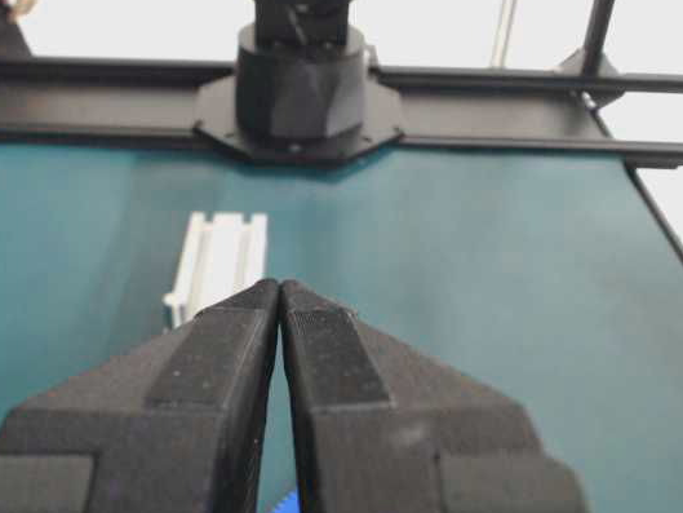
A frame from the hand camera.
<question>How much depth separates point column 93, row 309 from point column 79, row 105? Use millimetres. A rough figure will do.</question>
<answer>270 millimetres farther.</answer>
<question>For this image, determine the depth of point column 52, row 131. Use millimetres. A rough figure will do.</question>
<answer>802 millimetres, roughly.</answer>
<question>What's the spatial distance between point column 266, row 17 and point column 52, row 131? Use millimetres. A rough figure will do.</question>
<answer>249 millimetres</answer>
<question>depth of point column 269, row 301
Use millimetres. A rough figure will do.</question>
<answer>148 millimetres.</answer>
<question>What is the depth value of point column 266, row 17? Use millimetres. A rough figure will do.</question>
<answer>723 millimetres.</answer>
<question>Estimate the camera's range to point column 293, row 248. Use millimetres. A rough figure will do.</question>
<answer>Point column 293, row 248 sits about 682 millimetres away.</answer>
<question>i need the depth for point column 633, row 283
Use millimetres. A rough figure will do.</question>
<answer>Estimated at 663 millimetres.</answer>
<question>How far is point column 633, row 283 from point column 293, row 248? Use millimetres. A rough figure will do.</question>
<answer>roughly 273 millimetres</answer>
